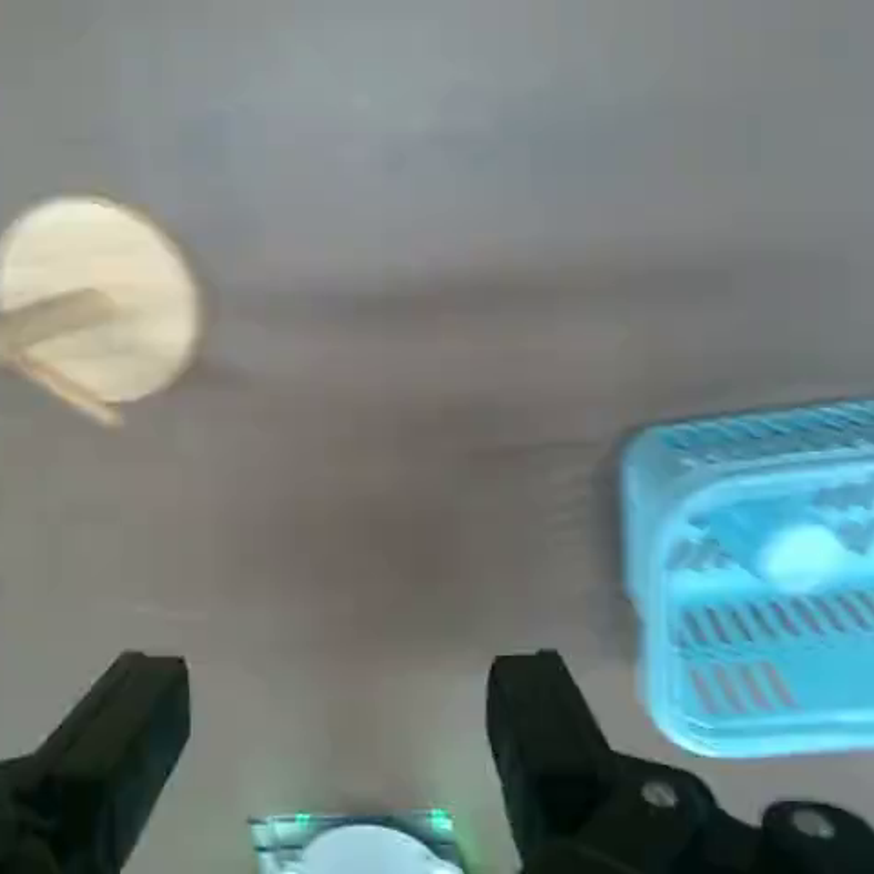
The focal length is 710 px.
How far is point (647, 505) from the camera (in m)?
0.445
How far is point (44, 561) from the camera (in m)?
0.605
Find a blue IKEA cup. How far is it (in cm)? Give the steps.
Position in the image: (791, 554)
Opposite edges: (752, 572), (810, 507)
Apparent span = √((810 - 752)² + (572 - 507)²) = 87 px
Real span ≈ 5.9 cm
Distance = focal length × real span / apparent span = 710 × 5.9 / 87 = 48.1 cm
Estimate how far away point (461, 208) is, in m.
0.484
